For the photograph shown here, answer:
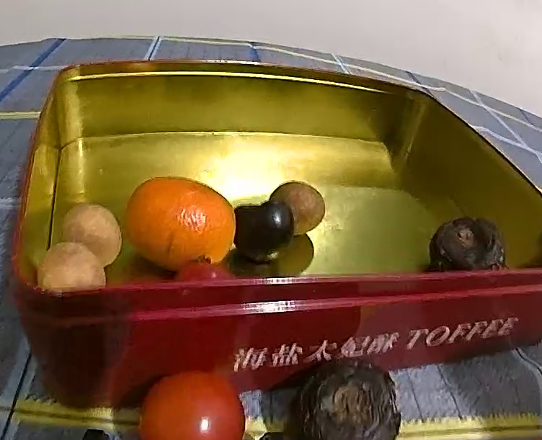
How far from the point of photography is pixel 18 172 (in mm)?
216

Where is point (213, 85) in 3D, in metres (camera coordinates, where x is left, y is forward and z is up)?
(0.031, 0.254, 0.081)

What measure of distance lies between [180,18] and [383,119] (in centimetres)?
40.1

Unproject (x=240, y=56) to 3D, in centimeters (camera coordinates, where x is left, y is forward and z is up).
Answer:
(2.5, 44.1, 17.2)

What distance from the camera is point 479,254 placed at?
19.3cm

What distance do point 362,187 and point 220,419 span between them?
187 mm

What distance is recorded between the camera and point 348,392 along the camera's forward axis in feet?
0.40

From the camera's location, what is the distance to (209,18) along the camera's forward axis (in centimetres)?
58.6

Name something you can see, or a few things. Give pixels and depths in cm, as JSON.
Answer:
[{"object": "dark wrinkled fruit", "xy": [346, 418], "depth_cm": 11.6}, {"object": "red tomato", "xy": [192, 428], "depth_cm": 9.8}, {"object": "red toffee tin", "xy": [324, 338], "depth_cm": 12.7}, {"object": "mandarin", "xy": [180, 222], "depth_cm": 15.5}, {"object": "glossy black fruit", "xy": [264, 230], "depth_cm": 17.8}]

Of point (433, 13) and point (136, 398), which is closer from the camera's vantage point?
point (136, 398)

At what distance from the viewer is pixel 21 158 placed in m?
0.23

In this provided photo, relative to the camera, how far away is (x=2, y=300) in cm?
14.5

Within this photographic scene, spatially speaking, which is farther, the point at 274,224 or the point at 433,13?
the point at 433,13

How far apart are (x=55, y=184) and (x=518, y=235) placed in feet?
0.80

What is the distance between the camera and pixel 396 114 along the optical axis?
30.2 centimetres

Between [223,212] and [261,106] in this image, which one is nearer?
[223,212]

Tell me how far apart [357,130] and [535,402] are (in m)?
0.20

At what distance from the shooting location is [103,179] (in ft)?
0.72
